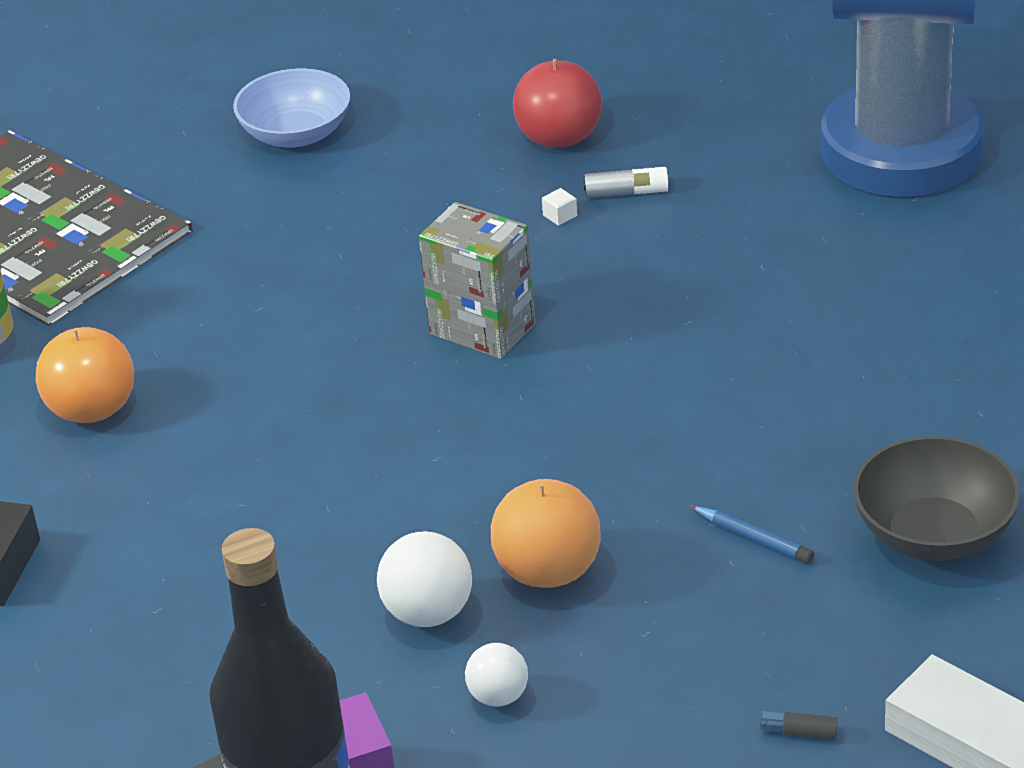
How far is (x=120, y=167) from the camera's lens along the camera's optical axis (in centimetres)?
235.8

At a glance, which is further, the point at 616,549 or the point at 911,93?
the point at 911,93

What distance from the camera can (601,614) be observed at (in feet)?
6.178

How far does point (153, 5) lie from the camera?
2.570m

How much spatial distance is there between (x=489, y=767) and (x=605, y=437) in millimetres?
343

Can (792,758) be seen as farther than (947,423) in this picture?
No

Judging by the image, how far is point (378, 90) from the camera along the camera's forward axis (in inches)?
95.55

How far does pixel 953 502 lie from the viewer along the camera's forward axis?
1.942 metres

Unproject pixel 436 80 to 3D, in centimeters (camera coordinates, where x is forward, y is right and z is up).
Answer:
(243.3, -6.9, 27.7)

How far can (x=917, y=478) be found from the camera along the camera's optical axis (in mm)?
1951

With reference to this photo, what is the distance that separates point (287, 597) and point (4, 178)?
1.993 ft

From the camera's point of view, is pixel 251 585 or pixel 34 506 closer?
pixel 251 585

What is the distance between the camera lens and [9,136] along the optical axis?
2391 mm

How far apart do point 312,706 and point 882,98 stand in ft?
2.914

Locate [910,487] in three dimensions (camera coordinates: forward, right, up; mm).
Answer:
(1949, 291, -76)

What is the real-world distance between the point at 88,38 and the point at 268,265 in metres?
0.426

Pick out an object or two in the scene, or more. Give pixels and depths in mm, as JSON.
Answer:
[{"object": "battery", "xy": [626, 182], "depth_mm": 2260}]

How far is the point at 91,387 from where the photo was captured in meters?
2.042
